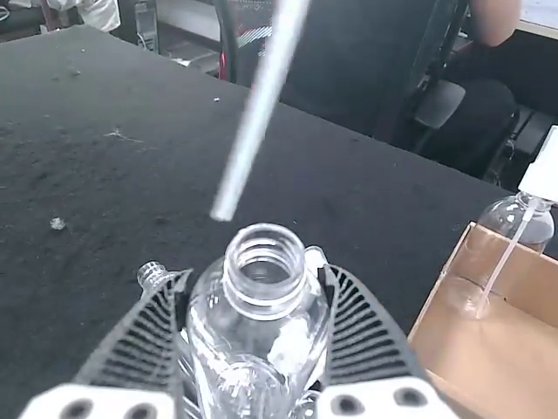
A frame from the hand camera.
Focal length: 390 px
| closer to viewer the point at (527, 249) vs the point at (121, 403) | point at (121, 403) |
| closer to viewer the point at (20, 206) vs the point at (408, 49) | point at (20, 206) |
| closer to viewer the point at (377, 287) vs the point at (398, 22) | point at (377, 287) |
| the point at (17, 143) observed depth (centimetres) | 36.3 |
